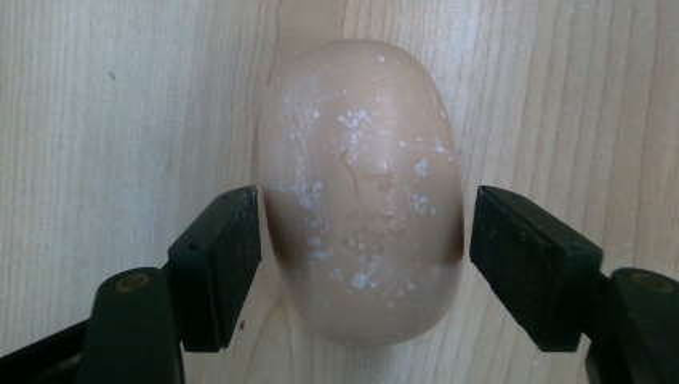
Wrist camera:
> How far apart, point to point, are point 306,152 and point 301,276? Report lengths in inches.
Best guess: 1.1 in.
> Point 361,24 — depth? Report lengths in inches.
About 4.5 in from the camera.
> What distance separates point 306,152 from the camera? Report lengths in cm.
The camera is 7.6 cm from point 306,152.
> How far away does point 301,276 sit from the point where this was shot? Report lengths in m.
Approximately 0.079 m.
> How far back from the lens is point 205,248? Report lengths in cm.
Around 6.5 cm.
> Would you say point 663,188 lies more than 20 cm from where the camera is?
No
